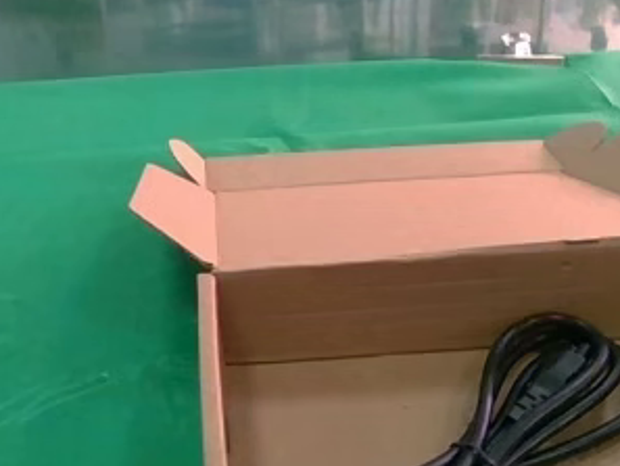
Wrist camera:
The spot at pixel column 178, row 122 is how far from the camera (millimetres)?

648 mm.

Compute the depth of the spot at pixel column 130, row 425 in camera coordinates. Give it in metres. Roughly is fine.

0.36 m.

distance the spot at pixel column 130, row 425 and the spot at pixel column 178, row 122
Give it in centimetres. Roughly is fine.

34 cm.

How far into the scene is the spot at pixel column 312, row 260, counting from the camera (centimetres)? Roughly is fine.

38 cm.

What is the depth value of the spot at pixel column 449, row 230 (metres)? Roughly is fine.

0.43 m.

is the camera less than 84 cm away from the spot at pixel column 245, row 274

Yes.

